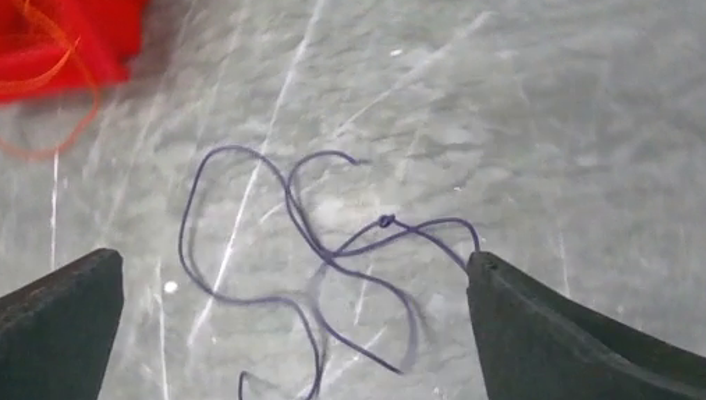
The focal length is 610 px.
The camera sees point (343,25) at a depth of 30.5 cm.
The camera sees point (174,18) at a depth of 33.6 cm.
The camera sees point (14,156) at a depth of 36.6 cm.
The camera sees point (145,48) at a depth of 34.1 cm.
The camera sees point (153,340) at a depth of 32.6 cm.
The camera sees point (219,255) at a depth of 31.7 cm.
